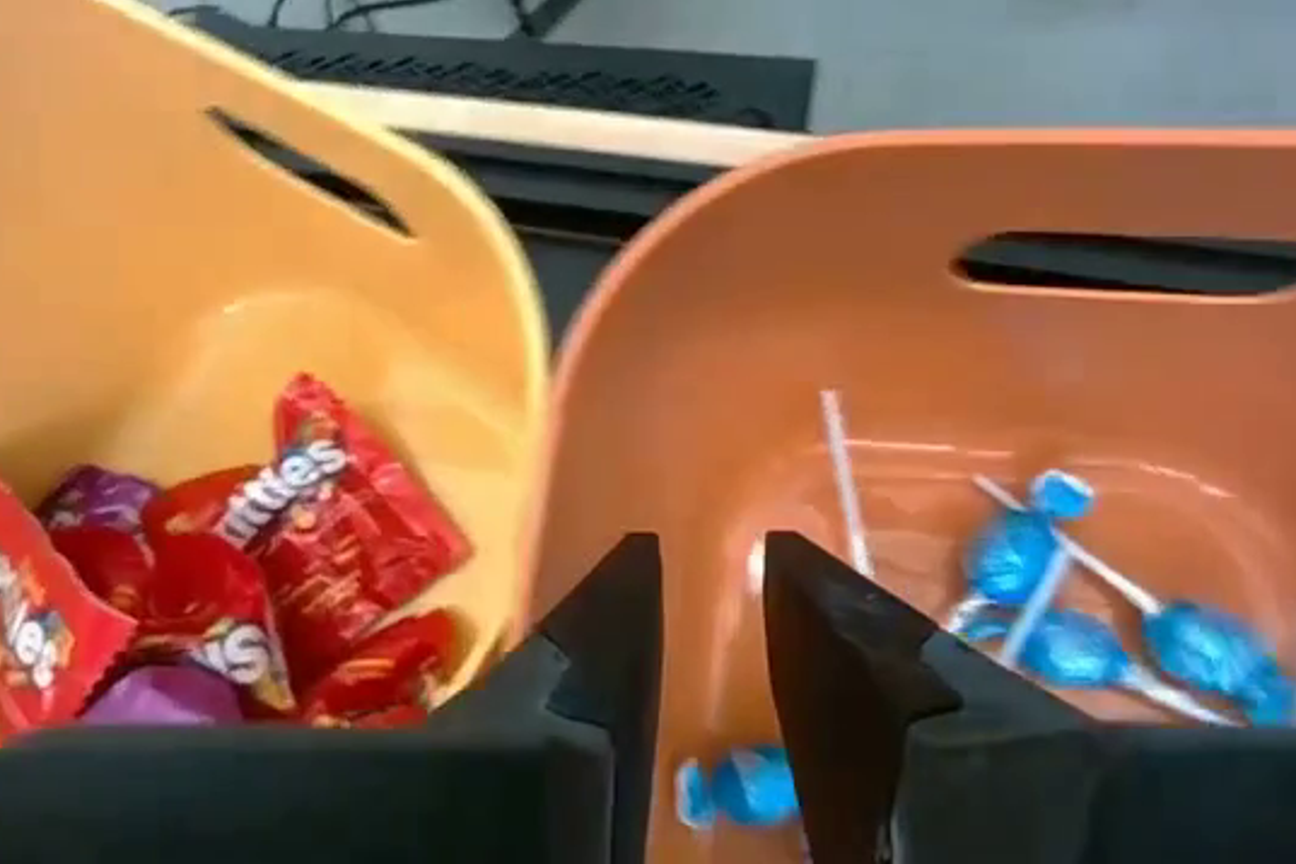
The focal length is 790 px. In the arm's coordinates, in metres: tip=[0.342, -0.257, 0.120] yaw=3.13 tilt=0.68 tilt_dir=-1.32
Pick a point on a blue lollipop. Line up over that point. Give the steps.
Blue lollipop: at (1072, 655)
Spot straight below the gripper: (752, 617)
Offset right in the picture ~ 0.076 m
Offset up in the picture ~ -0.010 m
Picture right, in the arm's axes = (cos(yaw), sin(yaw)) = (cos(3.13), sin(3.13)) = (-1.000, 0.012)
Picture up, in the arm's axes = (-sin(yaw), cos(yaw)) = (-0.012, -1.000)
Move = offset right * picture right + offset up * picture up = 0.076 * (-1.000, 0.012) + (-0.010) * (-0.012, -1.000) = (-0.076, 0.011) m
Target = tip + move = (0.342, -0.257) + (-0.076, 0.011) = (0.266, -0.246) m
Length of the move = sqrt((-0.076)**2 + 0.011**2) = 0.077 m
Lined up already (within 0.02 m)? 0.077 >= 0.02, so no
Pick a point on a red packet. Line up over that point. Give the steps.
Red packet: at (365, 541)
Spot straight below the gripper: (752, 617)
Offset right in the picture ~ -0.114 m
Offset up in the picture ~ 0.022 m
Picture right, in the arm's axes = (cos(yaw), sin(yaw)) = (cos(3.13), sin(3.13)) = (-1.000, 0.012)
Picture up, in the arm's axes = (-sin(yaw), cos(yaw)) = (-0.012, -1.000)
Move = offset right * picture right + offset up * picture up = -0.114 * (-1.000, 0.012) + 0.022 * (-0.012, -1.000) = (0.114, -0.023) m
Target = tip + move = (0.342, -0.257) + (0.114, -0.023) = (0.456, -0.280) m
Length of the move = sqrt(0.114**2 + (-0.023)**2) = 0.116 m
Lined up already (within 0.02 m)? 0.116 >= 0.02, so no
